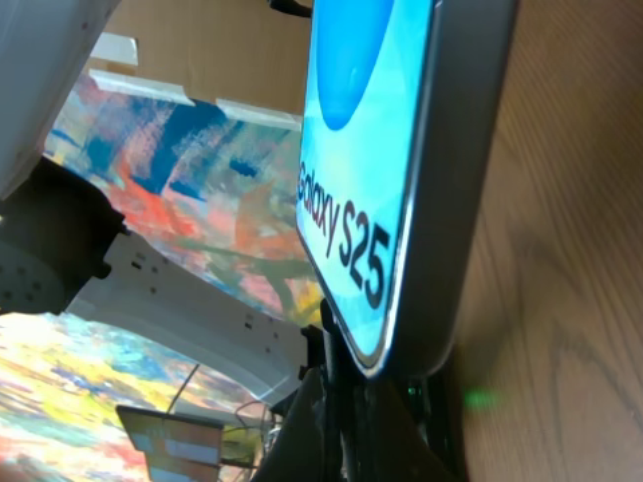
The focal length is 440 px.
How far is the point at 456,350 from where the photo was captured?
0.44m

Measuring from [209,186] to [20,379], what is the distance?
1.48m

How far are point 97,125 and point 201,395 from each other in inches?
51.70

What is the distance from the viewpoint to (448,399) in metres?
0.44

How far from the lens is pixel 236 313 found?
0.40 m

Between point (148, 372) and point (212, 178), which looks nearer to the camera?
point (212, 178)

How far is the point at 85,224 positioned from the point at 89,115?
2.237ft

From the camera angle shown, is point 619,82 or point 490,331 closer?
point 619,82

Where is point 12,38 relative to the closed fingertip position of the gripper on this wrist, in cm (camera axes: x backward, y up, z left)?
(-12.7, 13.7, 15.9)

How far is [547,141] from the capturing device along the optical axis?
347 mm

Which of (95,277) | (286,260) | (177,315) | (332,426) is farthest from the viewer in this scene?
(286,260)

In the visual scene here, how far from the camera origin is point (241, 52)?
2.523 ft

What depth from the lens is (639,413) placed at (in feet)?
0.75

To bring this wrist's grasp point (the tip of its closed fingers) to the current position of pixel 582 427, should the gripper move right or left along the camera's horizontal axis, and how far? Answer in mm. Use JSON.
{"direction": "right", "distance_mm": 160}

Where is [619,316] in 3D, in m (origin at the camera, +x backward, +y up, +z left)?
(-0.251, -0.045, -0.177)

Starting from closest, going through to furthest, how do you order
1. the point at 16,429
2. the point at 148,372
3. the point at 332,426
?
the point at 332,426 < the point at 148,372 < the point at 16,429

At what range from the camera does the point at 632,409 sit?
23.3 cm

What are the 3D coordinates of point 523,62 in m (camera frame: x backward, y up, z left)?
(-0.405, 0.170, -0.192)

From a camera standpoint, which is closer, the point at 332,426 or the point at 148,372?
the point at 332,426

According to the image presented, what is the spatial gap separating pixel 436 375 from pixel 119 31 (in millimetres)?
755

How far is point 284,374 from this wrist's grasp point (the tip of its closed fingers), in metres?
0.32

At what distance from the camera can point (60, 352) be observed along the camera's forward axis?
1.67 meters

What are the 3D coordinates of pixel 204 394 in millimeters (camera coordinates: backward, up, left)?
(-1852, -650, 495)

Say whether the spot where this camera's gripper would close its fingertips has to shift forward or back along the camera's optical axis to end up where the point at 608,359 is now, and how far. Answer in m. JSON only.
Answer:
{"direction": "forward", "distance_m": 0.159}

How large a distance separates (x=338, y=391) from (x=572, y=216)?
11.35 inches

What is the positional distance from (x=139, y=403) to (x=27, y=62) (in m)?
2.02

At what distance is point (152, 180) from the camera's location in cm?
100.4
